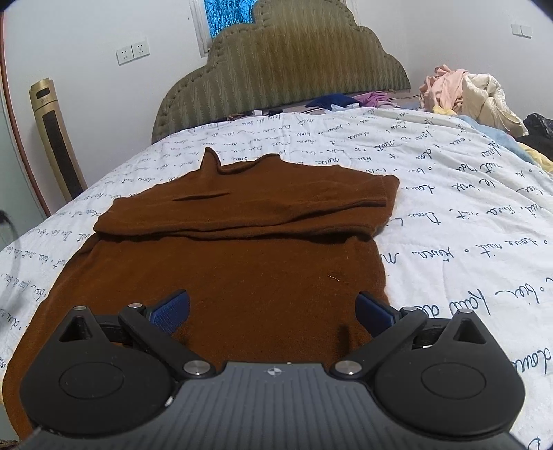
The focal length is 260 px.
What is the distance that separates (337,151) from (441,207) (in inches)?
10.43

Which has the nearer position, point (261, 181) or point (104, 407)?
point (104, 407)

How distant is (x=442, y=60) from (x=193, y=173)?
2.259 metres

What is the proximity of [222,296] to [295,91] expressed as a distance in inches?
59.97

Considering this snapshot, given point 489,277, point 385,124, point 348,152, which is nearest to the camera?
point 489,277

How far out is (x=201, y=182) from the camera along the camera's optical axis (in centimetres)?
40.0

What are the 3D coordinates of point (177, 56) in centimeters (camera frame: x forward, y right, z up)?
(105.9, -50.7, 93.0)

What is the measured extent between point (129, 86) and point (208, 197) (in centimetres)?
115.6

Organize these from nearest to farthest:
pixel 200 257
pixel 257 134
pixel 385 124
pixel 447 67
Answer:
pixel 200 257
pixel 385 124
pixel 257 134
pixel 447 67

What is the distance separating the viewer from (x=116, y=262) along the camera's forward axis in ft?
0.907

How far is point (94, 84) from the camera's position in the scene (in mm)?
908

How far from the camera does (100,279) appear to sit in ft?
0.825

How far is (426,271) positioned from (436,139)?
38.5cm

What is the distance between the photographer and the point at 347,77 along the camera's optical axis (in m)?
1.523

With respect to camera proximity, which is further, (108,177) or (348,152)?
(108,177)

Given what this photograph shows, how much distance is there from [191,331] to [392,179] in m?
0.291

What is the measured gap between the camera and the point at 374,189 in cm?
29.3

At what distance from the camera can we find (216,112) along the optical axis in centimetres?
126.2

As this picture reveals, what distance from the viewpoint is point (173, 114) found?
116.0cm

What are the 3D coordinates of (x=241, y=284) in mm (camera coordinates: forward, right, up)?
(222, -28, -46)

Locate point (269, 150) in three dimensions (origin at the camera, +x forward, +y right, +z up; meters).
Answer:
(0.536, -0.009, 0.177)

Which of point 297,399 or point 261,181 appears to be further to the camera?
point 261,181

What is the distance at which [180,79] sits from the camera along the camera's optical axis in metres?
1.123
